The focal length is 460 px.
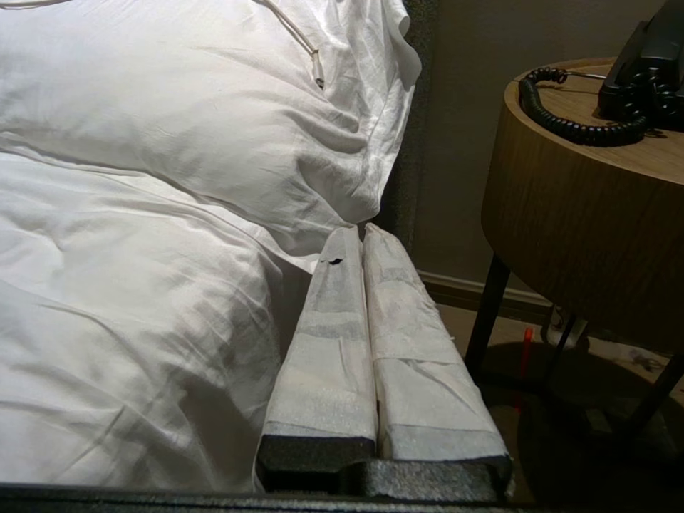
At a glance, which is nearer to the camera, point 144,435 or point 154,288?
point 144,435

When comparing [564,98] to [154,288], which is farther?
[564,98]

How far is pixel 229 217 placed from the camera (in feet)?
1.21

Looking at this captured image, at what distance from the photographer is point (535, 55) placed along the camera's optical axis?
2.514 ft

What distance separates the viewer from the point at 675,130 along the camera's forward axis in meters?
0.45

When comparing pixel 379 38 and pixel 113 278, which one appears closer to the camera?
pixel 113 278

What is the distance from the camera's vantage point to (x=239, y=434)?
1.108 feet

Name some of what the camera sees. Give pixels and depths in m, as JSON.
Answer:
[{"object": "phone handset", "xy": [651, 53], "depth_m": 0.445}, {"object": "bed", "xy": [37, 298], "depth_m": 0.268}]

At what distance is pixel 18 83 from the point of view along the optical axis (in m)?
0.43

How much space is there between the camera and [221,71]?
1.343 feet

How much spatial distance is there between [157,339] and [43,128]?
0.28m

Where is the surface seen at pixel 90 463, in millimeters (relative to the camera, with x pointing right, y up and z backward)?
(-125, -103, -220)

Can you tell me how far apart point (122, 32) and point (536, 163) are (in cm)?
42.0

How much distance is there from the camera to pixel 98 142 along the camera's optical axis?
0.39 meters

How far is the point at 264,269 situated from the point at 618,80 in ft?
1.28

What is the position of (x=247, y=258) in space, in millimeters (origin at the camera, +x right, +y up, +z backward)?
(-73, -2, -351)

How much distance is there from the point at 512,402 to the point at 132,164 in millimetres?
803

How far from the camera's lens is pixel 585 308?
0.46 m
